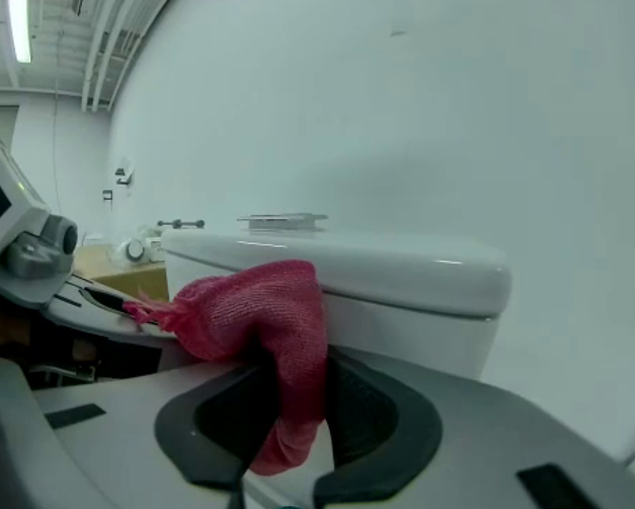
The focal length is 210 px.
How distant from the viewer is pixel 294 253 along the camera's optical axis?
0.420 feet

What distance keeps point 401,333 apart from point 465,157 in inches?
10.18

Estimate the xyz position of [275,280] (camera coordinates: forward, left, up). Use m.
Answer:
(0.098, 0.020, -0.013)

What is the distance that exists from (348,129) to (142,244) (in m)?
0.514

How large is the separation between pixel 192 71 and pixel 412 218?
950 millimetres

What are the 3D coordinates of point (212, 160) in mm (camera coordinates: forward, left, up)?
(515, 294, 264)

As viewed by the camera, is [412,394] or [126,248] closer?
[412,394]

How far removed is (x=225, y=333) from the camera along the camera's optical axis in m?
0.092

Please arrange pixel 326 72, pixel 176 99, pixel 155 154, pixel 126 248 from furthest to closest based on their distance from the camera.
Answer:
pixel 155 154
pixel 176 99
pixel 126 248
pixel 326 72

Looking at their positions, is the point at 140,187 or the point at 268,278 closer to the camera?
the point at 268,278

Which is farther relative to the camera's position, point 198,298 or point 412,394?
point 198,298

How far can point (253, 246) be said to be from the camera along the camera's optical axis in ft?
0.459

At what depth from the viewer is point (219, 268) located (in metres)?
0.157

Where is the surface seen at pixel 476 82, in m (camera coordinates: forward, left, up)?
(0.196, -0.224, 0.233)

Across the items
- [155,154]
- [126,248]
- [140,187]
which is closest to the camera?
[126,248]

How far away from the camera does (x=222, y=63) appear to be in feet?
1.519

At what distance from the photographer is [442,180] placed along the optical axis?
247mm

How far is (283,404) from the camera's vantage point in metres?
0.095

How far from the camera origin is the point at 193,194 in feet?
1.907

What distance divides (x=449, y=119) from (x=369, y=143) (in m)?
0.121

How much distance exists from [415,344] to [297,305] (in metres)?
0.062

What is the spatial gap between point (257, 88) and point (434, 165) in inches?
17.16

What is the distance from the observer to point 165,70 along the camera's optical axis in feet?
2.362
